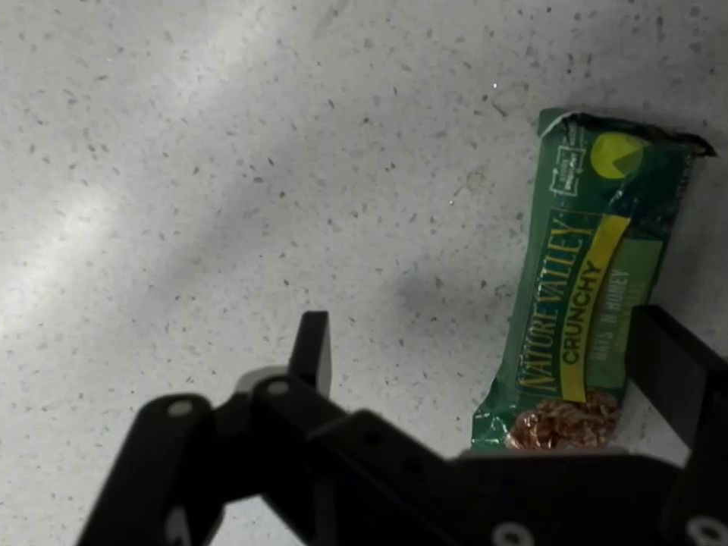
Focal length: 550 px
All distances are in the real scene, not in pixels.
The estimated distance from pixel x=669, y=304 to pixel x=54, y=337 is 24.5cm.
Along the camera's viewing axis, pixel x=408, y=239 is 20.0cm out.
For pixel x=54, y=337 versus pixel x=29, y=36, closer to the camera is pixel x=29, y=36.
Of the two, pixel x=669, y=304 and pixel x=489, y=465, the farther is pixel x=669, y=304.
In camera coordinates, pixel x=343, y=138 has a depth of 19.0cm.
